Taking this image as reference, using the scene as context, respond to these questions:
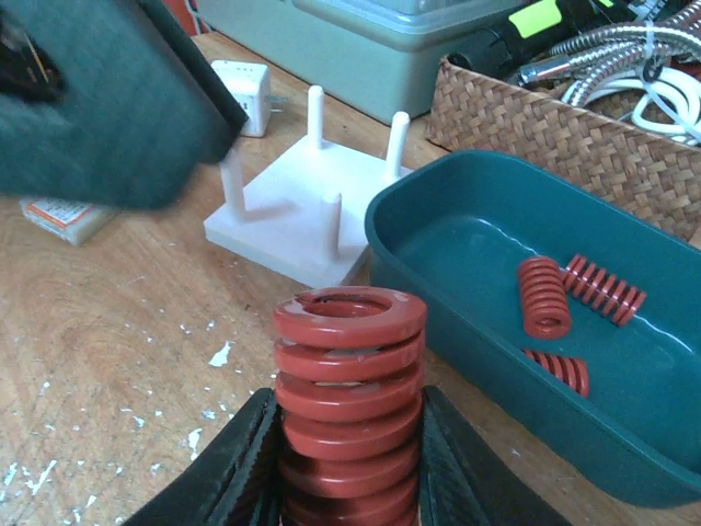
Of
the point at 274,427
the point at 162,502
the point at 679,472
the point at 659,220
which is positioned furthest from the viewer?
the point at 659,220

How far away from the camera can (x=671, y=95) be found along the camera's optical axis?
0.361 meters

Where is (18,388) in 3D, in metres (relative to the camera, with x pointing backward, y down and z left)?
(-0.241, 0.073, 0.189)

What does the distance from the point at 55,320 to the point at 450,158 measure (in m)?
0.296

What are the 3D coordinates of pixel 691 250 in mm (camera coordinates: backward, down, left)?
(-270, -7, -222)

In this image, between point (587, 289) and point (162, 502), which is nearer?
point (162, 502)

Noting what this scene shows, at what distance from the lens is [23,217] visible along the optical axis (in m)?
0.336

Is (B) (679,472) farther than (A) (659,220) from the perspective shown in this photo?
No

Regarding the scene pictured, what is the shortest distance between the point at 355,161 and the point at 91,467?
0.304 metres

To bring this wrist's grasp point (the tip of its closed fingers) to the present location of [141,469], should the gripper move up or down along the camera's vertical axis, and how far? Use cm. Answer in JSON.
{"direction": "down", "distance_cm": 7.5}

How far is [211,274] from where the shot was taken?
311 millimetres

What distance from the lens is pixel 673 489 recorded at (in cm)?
18.5

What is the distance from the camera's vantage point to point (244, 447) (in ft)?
0.217

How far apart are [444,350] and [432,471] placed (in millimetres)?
189

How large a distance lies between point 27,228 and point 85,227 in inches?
2.10

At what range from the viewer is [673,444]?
245 millimetres

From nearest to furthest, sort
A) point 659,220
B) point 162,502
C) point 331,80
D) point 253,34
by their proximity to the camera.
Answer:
point 162,502, point 659,220, point 331,80, point 253,34

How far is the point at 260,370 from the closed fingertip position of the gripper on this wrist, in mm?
178

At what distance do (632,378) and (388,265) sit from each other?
0.589 feet

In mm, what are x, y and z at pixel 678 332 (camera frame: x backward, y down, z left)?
(-291, 50, -230)

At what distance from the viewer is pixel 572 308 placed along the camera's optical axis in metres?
0.311

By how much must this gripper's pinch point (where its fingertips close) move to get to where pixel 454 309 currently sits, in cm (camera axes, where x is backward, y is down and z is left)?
(-12.8, -0.7, -5.5)

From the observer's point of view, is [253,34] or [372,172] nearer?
[372,172]

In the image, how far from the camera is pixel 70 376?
0.816 feet

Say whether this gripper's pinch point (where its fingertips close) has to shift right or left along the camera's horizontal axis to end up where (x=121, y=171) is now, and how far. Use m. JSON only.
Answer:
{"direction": "left", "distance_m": 0.028}

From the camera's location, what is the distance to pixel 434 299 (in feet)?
0.756

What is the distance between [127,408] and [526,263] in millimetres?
276
